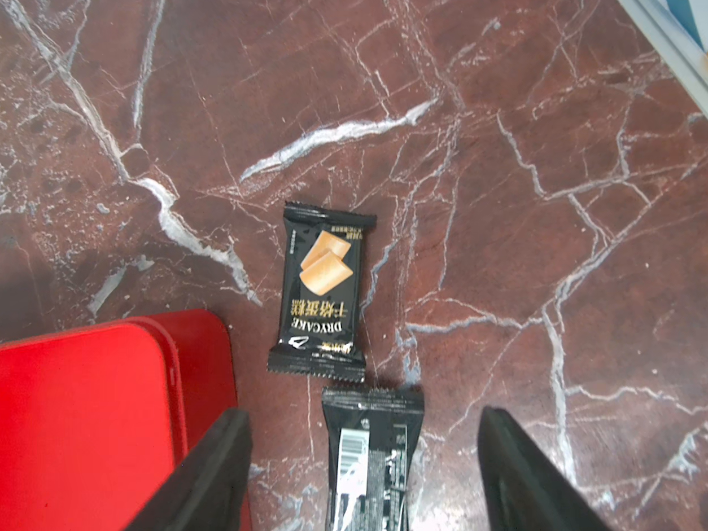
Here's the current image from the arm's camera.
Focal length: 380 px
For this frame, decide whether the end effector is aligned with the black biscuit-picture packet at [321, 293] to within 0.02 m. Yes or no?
no
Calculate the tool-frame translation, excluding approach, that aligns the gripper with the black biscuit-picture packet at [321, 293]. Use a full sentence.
The alignment correction needed for the black biscuit-picture packet at [321, 293] in the gripper frame is 0.024 m left and 0.045 m down.
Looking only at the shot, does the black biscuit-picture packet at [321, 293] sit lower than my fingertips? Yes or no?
No.
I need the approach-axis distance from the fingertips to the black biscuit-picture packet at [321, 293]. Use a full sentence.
Counting only the direction the gripper points, the black biscuit-picture packet at [321, 293] is ahead of the jaw tips by 0.107 m.
